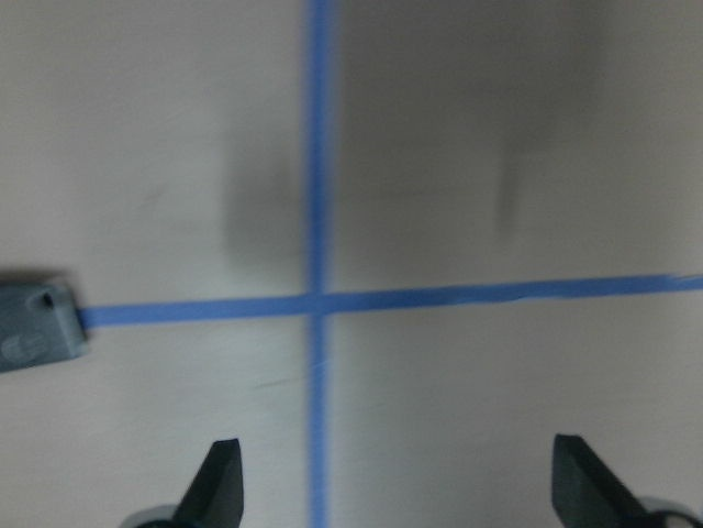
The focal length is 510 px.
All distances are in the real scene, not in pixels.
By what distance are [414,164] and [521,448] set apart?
16.8 cm

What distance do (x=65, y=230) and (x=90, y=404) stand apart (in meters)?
0.086

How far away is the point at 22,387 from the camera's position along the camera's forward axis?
0.781 feet

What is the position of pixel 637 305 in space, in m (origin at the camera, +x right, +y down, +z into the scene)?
(0.143, 0.021, 0.258)

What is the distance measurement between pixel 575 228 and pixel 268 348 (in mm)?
157

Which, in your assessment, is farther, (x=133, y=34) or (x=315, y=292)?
(x=315, y=292)

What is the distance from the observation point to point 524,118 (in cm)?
22.3

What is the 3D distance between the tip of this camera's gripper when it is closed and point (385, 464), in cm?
12.3

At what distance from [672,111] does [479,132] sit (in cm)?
8.9

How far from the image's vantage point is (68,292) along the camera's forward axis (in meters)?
0.227

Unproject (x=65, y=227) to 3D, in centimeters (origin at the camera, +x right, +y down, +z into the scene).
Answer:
(-12.5, -1.5, 21.7)

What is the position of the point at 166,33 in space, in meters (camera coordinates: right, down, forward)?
(-0.074, -0.089, 0.197)

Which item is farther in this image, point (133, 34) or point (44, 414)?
point (44, 414)

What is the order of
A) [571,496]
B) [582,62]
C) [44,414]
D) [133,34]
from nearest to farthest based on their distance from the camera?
[571,496], [133,34], [582,62], [44,414]

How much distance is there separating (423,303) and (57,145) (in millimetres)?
173

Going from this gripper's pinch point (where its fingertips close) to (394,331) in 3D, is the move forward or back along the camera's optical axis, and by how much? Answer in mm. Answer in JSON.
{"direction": "forward", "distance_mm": 89}

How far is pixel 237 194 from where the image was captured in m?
0.221

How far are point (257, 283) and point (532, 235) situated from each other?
0.429ft

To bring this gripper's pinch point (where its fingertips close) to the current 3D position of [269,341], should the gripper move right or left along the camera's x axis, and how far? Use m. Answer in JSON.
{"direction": "left", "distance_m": 0.054}

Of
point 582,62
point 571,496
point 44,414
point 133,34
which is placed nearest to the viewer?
point 571,496

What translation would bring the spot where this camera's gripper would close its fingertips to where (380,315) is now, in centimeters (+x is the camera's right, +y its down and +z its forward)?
(0.0, -3.3, 8.5)

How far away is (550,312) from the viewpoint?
0.255 metres

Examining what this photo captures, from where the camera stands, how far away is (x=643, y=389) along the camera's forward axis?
27.5 cm

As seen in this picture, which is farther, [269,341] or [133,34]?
[269,341]

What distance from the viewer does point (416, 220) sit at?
0.233 meters

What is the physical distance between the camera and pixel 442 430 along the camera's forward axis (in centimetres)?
27.0

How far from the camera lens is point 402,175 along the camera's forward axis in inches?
8.88
